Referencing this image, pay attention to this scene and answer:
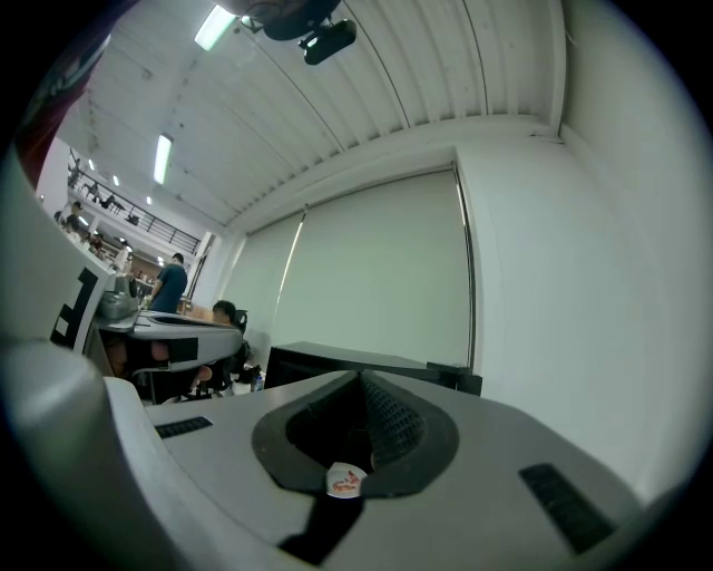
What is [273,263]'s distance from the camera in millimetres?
2110

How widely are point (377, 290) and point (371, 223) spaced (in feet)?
2.268

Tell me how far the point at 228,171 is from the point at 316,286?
241.9 cm

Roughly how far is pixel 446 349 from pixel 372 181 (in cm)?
178.2

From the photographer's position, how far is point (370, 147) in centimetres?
153.9

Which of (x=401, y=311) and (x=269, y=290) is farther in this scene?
(x=269, y=290)

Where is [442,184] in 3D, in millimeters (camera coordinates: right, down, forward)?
(791, -952, 1364)

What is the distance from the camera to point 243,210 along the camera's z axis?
2842 mm

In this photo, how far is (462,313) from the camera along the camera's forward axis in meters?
0.957

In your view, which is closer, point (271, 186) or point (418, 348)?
point (418, 348)

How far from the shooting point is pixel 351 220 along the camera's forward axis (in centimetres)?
170.6

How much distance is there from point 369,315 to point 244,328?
4.205 feet

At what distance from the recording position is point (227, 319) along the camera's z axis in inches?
54.60

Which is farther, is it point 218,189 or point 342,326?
point 218,189

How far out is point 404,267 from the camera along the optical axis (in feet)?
4.119

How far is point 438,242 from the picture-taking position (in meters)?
1.201

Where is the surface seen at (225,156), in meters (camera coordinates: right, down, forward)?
(-1.908, -1.828, 1.667)

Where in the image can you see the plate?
[345,482]
